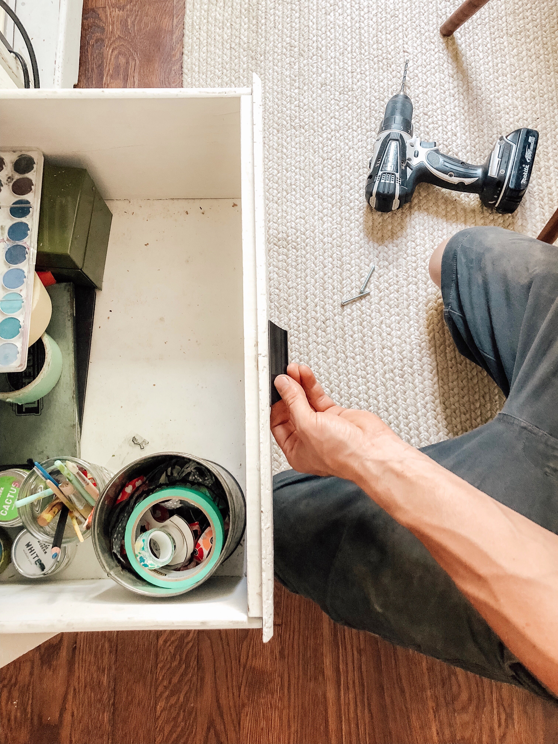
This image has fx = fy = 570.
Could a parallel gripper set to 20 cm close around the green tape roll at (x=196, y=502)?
Yes.

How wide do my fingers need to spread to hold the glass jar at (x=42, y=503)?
~9.7 cm.

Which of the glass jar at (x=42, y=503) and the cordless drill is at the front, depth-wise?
The glass jar.

